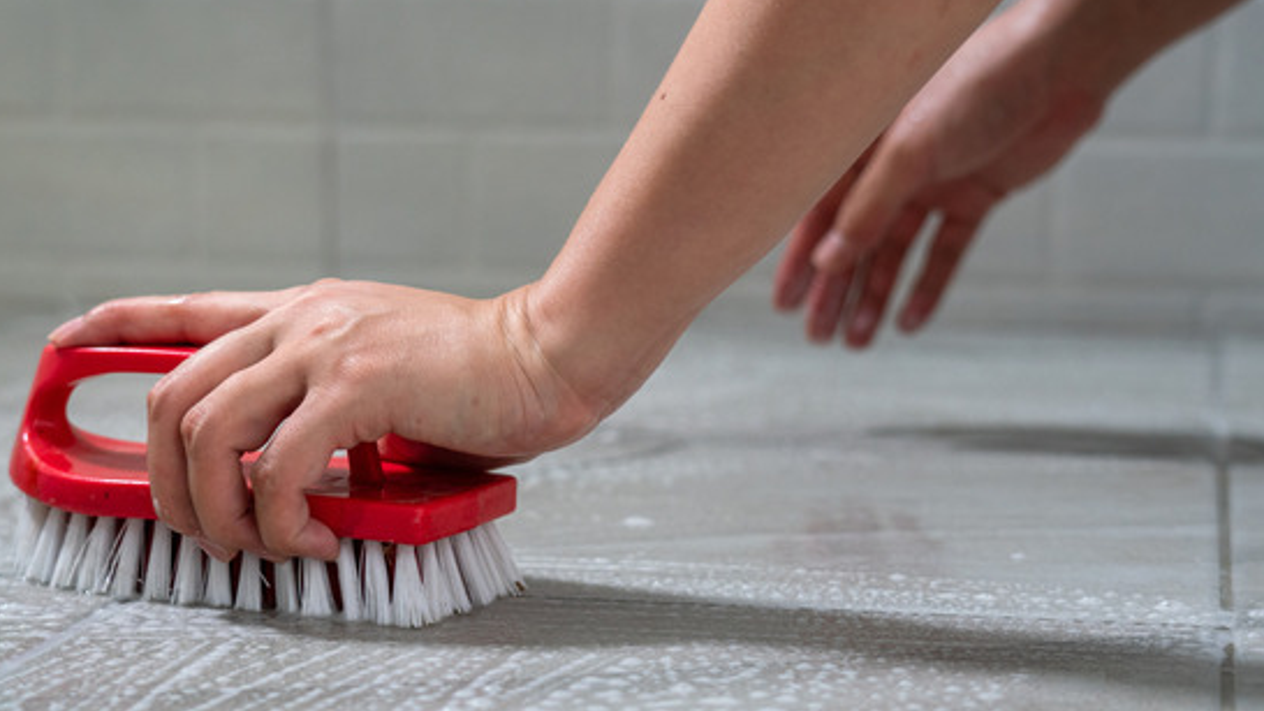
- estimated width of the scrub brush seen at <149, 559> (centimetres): 7.2
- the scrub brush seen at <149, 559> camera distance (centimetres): 73.8
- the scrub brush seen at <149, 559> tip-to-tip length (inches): 5.7
